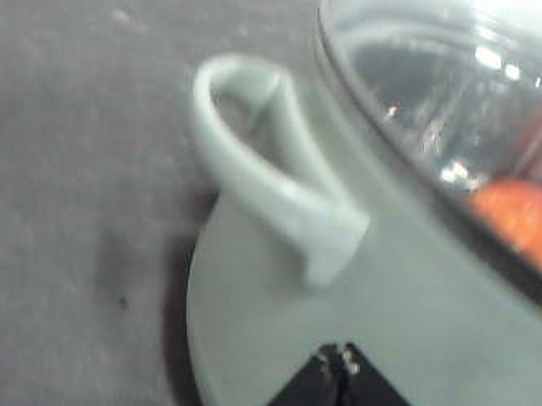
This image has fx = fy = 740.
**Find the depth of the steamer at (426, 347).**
181 millimetres.

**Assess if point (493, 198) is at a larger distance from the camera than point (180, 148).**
No.

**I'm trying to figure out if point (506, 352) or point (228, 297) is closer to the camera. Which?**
Point (506, 352).

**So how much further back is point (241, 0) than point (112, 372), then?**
339 millimetres.

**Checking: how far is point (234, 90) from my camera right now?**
225 millimetres.

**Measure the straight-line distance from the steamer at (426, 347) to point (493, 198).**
133 millimetres.

